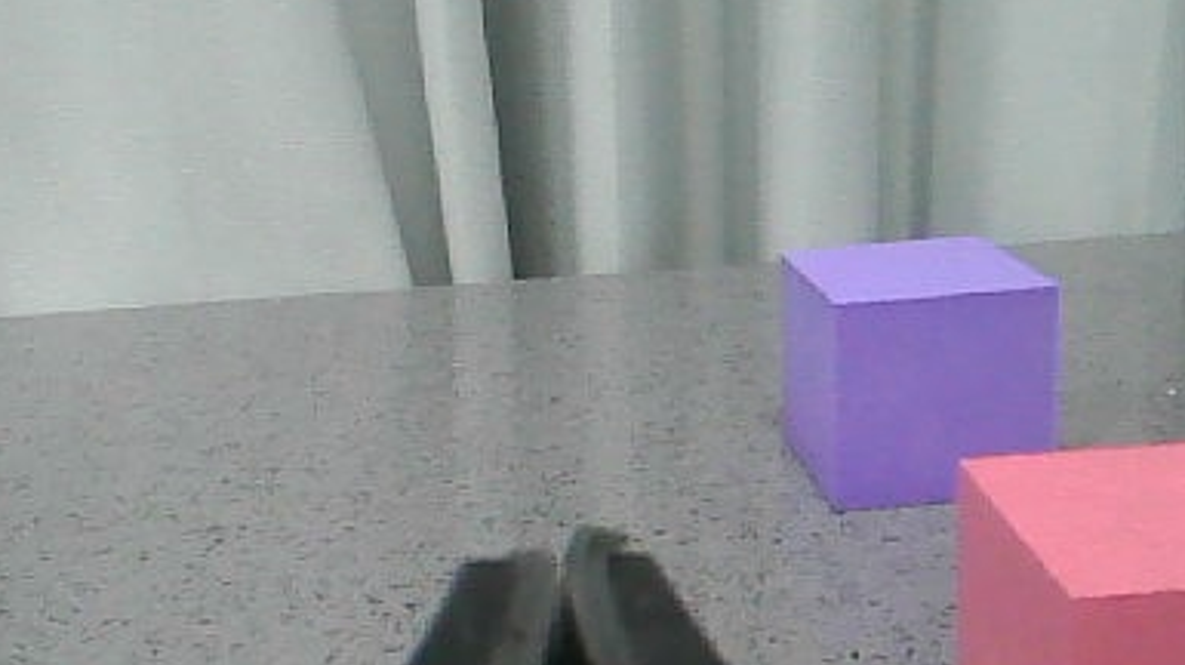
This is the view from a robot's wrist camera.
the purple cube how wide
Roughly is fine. 8 centimetres
